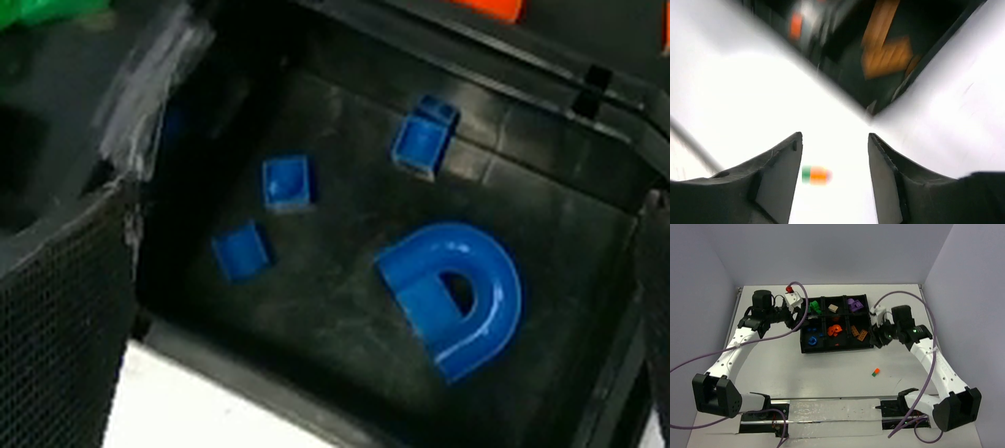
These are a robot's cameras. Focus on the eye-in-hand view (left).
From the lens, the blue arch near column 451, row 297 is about 35.7 cm away.
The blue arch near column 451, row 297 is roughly 4.0 cm across.
